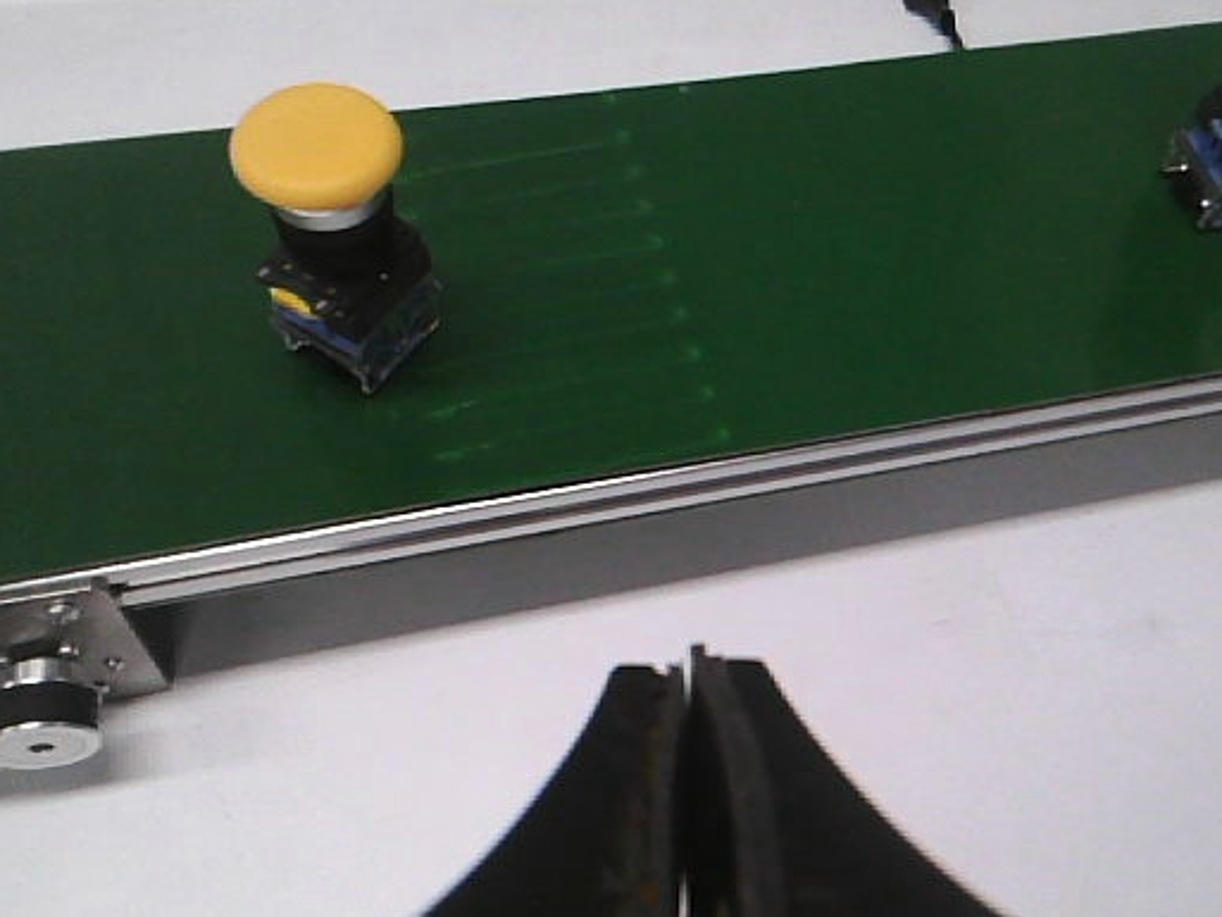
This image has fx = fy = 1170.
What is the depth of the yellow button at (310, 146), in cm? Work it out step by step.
True size ≈ 3.7 cm
Endpoints: (229, 146), (401, 146)
Apparent size = 401 − 229 = 172 px
Depth = focal length × true size ÷ apparent size = 1170 × 3.7 ÷ 172 = 25.2 cm
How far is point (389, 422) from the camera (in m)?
0.318
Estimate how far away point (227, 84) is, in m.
0.479
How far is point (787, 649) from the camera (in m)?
0.369
